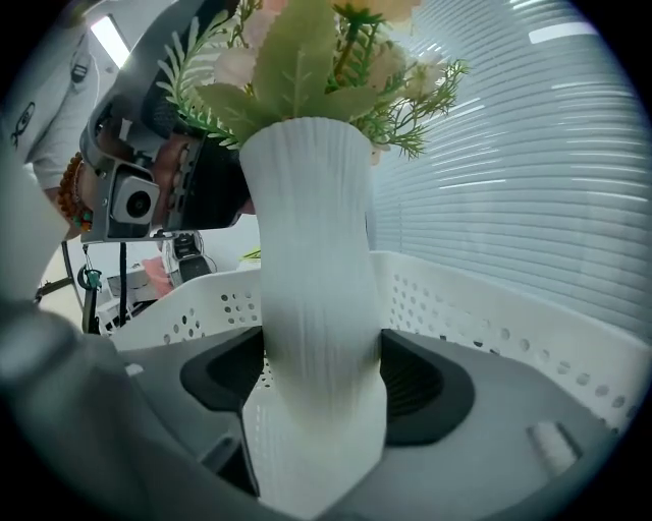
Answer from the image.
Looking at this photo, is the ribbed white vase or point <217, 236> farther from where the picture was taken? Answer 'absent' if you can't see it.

Point <217, 236>, I'd say.

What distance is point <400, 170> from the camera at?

Point <400, 170> sits about 41.3 cm away.

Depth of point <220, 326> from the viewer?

Close to 16.1 cm.

